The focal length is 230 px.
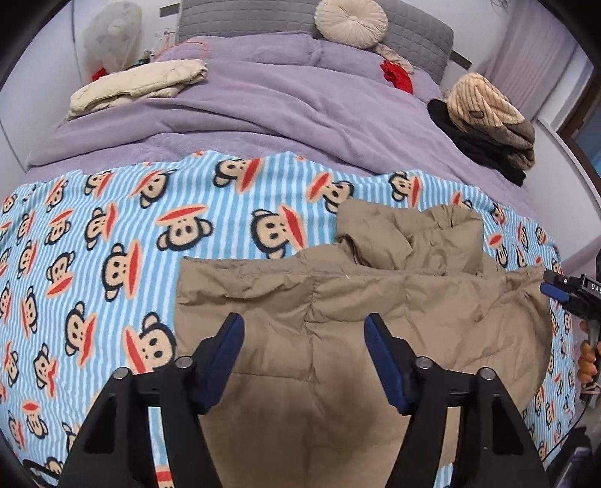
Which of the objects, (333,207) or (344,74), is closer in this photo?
(333,207)

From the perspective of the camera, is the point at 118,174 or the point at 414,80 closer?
the point at 118,174

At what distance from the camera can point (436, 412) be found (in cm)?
5.0

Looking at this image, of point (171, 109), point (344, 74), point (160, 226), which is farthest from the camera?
point (344, 74)

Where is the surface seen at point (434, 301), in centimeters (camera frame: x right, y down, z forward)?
(13.8, 4.7, 21.3)

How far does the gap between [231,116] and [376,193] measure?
1.053ft

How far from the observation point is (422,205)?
0.38m

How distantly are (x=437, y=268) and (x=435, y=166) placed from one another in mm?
324

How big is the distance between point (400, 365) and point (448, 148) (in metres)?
0.65

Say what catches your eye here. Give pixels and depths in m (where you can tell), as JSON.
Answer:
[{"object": "folded cream padded garment", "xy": [138, 82]}, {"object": "round pleated cream cushion", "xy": [351, 22]}, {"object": "grey headboard", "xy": [233, 18]}, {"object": "lilac plush duvet", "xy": [262, 101], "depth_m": 0.432}]

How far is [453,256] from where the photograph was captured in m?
0.27

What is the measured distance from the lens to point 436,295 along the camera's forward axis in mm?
213

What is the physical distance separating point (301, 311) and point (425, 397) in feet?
0.51

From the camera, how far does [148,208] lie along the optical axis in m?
0.29

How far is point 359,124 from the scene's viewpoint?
453mm

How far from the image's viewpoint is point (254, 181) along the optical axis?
32.9 cm

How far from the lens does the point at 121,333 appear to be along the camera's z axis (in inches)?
8.01

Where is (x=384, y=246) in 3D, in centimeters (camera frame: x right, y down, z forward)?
(9.4, -1.1, 25.6)
